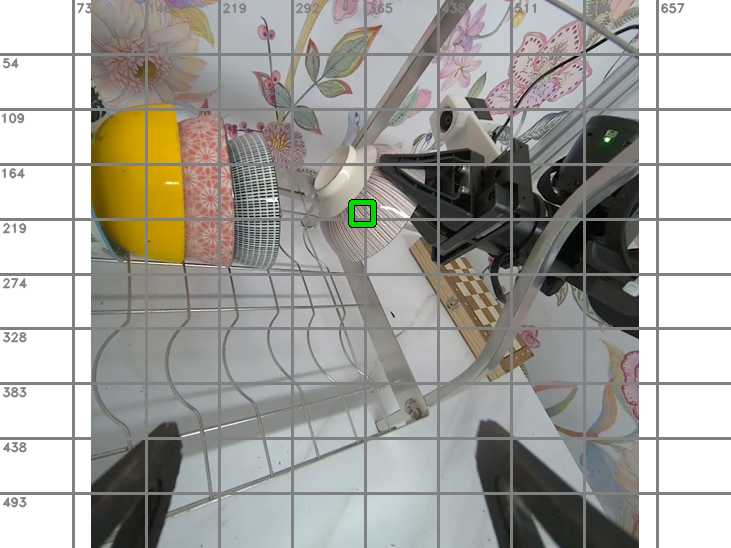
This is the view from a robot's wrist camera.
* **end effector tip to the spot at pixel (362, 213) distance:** 187 millimeters.
